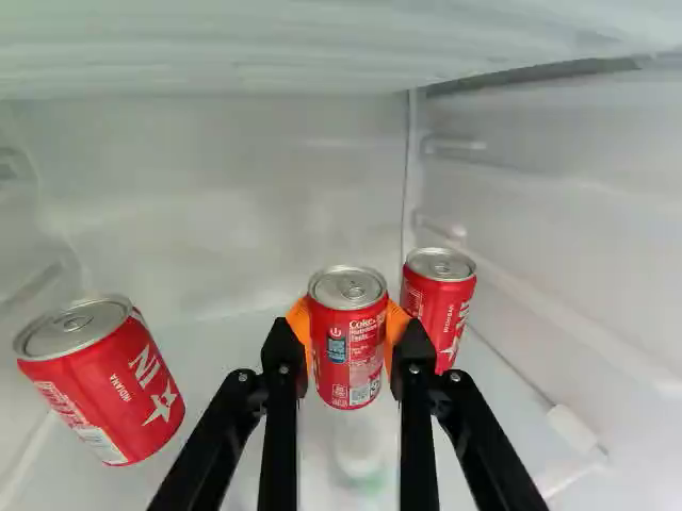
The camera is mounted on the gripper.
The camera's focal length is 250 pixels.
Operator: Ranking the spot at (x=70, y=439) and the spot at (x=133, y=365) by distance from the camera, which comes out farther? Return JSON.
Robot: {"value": "spot at (x=70, y=439)"}
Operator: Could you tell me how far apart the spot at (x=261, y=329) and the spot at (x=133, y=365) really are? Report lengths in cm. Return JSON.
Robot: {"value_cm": 15.9}
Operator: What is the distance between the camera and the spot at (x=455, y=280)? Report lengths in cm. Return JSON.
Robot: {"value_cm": 18.3}
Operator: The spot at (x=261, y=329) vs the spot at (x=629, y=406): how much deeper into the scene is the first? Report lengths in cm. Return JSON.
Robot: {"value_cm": 14.8}
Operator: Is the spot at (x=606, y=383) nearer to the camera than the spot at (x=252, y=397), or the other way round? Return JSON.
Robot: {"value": "spot at (x=252, y=397)"}
